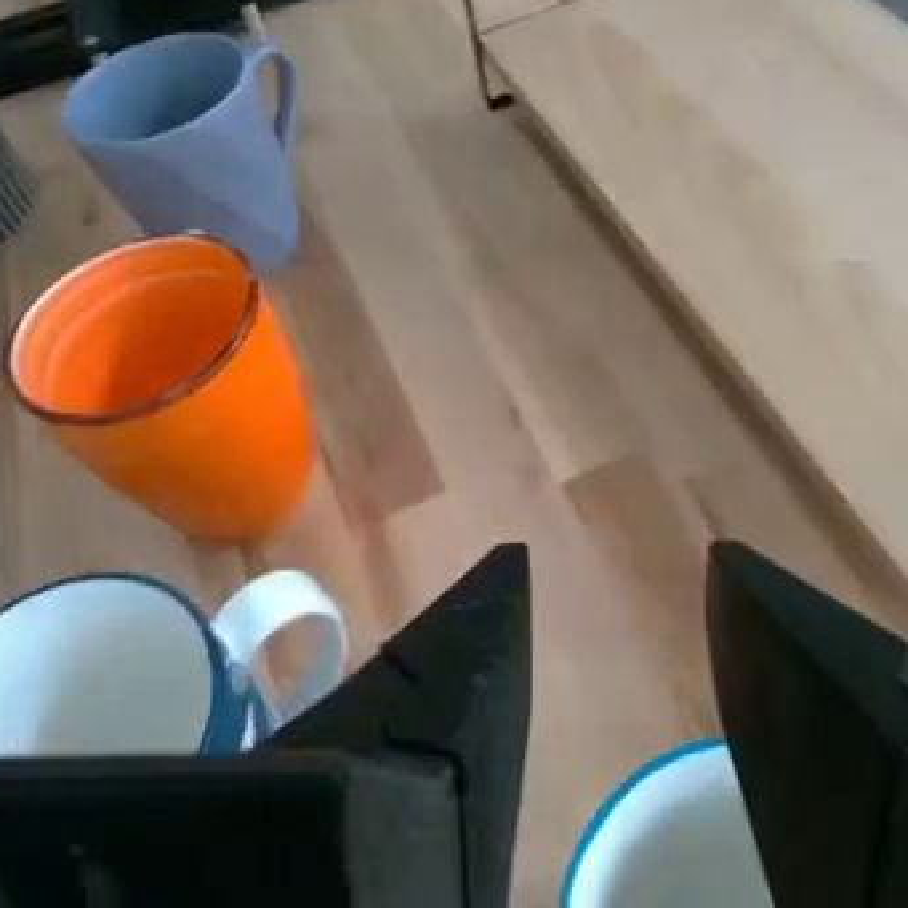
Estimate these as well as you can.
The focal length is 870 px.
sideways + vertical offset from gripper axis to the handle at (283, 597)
left by 8.2 centimetres; down by 6.9 centimetres
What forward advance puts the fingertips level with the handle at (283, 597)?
10.8 centimetres
